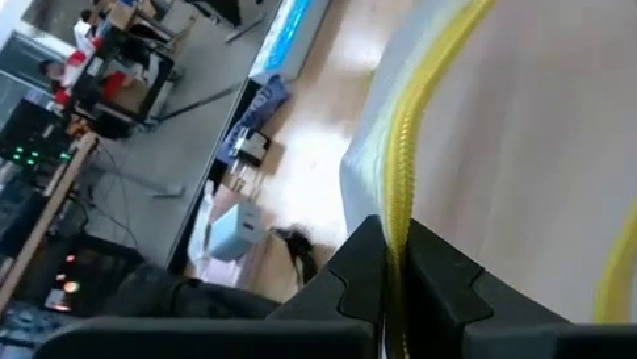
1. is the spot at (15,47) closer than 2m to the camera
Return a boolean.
false
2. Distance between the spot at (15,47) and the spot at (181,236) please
Estimated: 4.80m.
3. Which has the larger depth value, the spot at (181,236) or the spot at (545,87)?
The spot at (181,236) is the more distant one.
